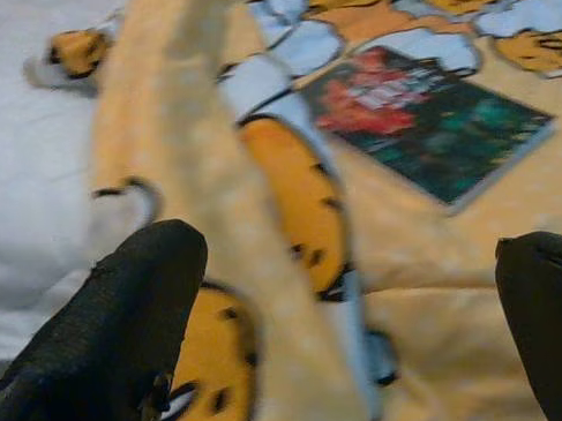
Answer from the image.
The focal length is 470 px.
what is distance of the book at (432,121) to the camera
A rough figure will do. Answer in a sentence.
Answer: Along the camera's viewing axis, the book at (432,121) is 40 centimeters out.
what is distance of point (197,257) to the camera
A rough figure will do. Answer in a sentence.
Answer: Along the camera's viewing axis, point (197,257) is 10 centimeters out.
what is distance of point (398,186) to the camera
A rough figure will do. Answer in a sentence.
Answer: Along the camera's viewing axis, point (398,186) is 35 centimeters out.
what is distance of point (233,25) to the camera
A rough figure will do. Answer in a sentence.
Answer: Along the camera's viewing axis, point (233,25) is 48 centimeters out.
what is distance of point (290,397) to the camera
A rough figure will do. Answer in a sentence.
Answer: Along the camera's viewing axis, point (290,397) is 24 centimeters out.
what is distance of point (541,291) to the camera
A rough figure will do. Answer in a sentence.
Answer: Along the camera's viewing axis, point (541,291) is 8 centimeters out.
